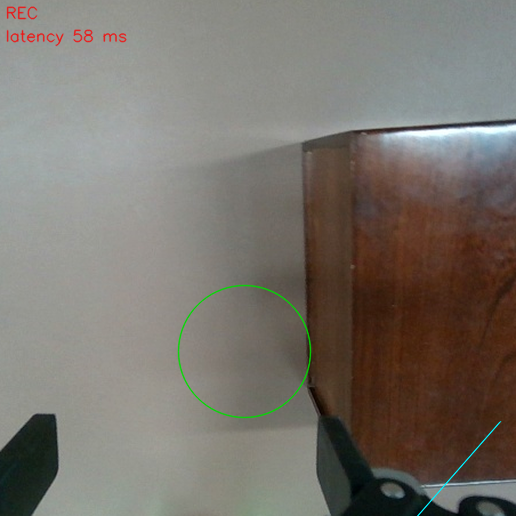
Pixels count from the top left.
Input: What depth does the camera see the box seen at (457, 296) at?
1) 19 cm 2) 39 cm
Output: 2) 39 cm
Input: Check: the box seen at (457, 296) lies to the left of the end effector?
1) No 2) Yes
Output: 1) No
